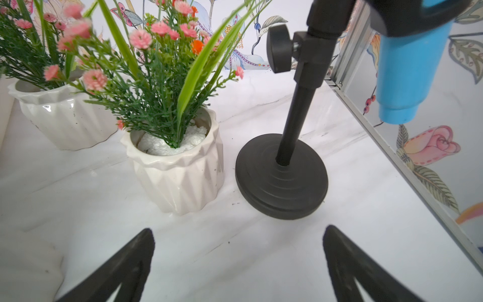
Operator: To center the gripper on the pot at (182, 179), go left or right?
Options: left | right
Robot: left
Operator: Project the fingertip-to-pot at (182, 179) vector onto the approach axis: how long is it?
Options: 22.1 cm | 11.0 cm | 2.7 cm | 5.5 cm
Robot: 5.5 cm
